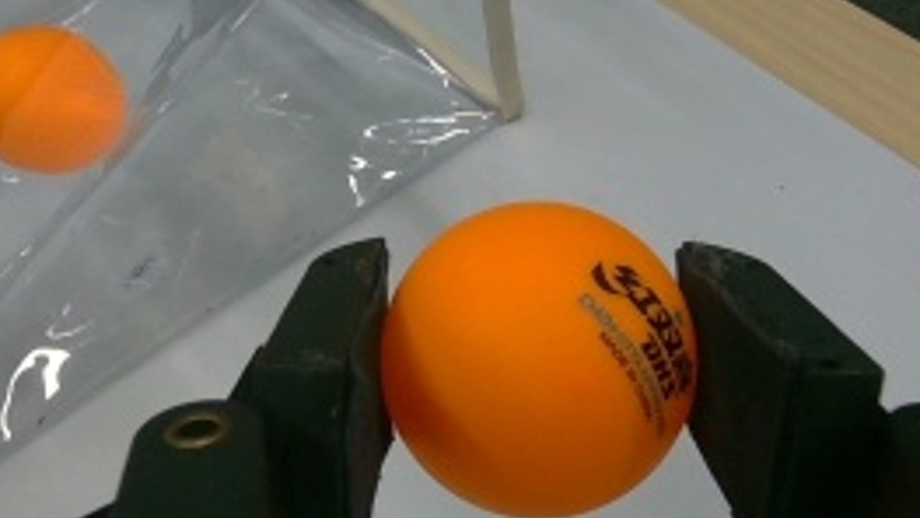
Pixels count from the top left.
Planning a pinch grasp on the ball at pixel x=536, y=358: how wide is it in millimetres?
About 33 mm.
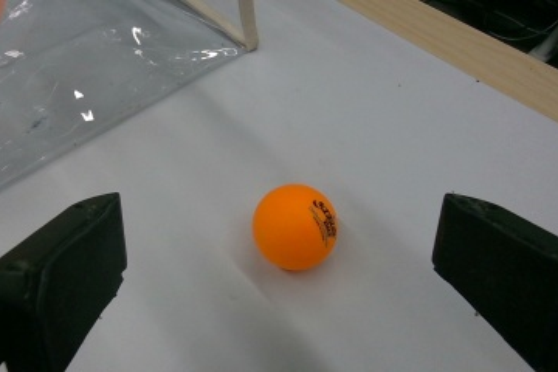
Planning a pinch grasp on the orange ball at pixel x=295, y=228: how wide is it in millimetres?
About 37 mm.
